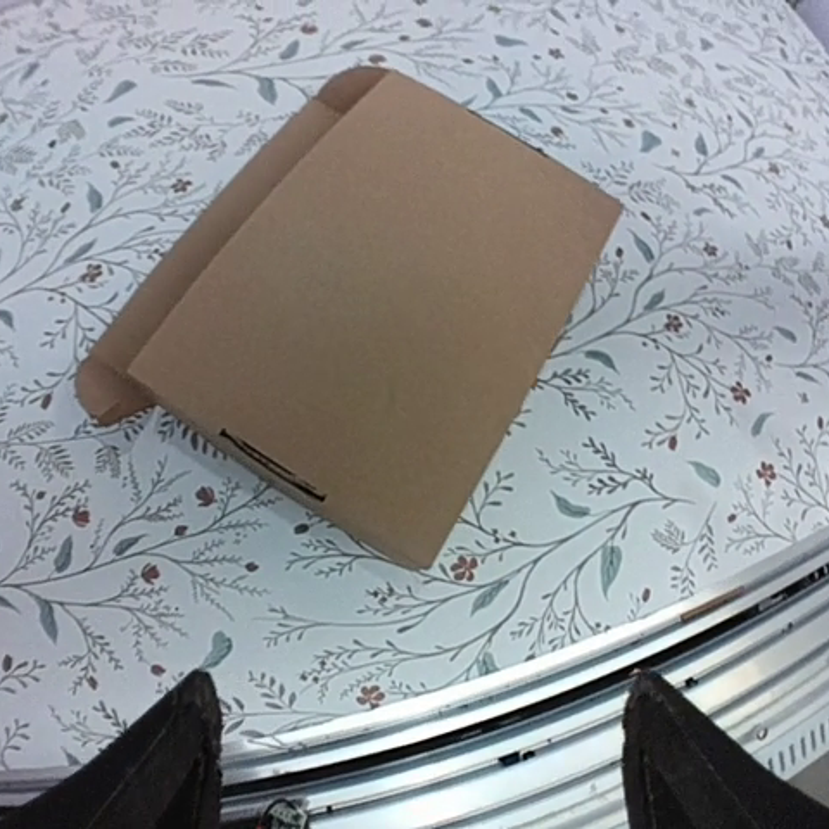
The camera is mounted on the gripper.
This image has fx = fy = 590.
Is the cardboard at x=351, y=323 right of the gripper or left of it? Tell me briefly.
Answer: Hmm, left.
